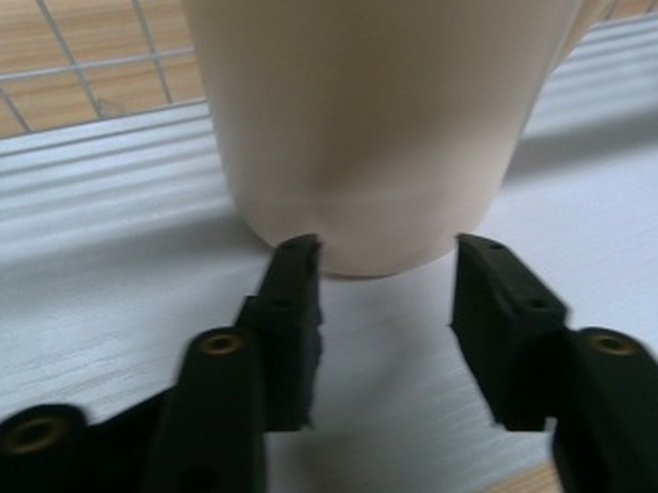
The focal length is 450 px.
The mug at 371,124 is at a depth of 8.6 centimetres.
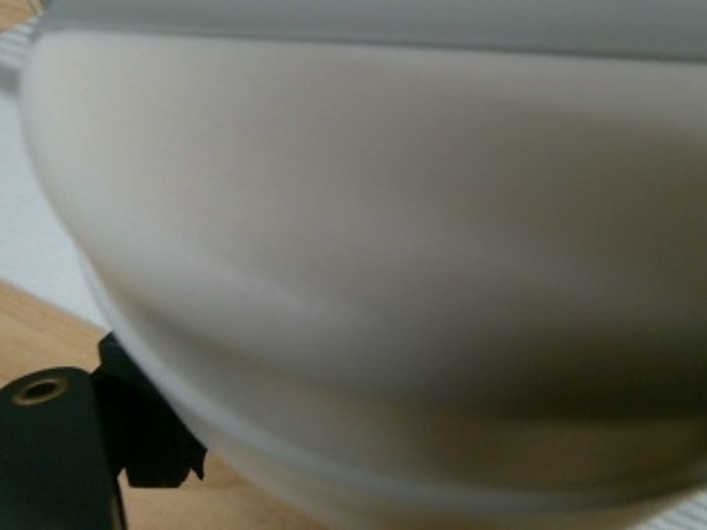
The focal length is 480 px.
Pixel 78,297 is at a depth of 17.0 centimetres.
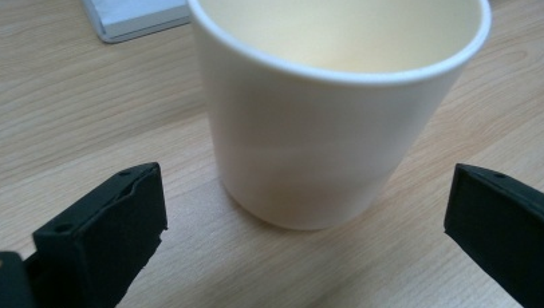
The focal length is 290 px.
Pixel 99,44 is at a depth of 20.0 centimetres.
